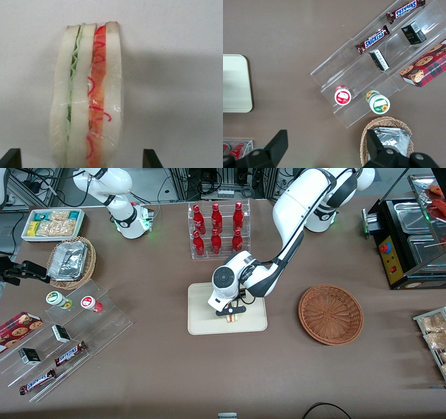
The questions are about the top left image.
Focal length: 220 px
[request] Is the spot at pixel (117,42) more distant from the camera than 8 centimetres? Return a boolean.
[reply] True
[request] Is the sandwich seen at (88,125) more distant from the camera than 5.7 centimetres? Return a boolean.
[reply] True
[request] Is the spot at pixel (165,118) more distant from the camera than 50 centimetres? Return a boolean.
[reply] False
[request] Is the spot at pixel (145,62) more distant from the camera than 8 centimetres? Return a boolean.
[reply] True
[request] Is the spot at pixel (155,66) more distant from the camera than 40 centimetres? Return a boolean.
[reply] False
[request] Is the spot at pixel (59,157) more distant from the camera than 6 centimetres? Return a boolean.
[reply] True
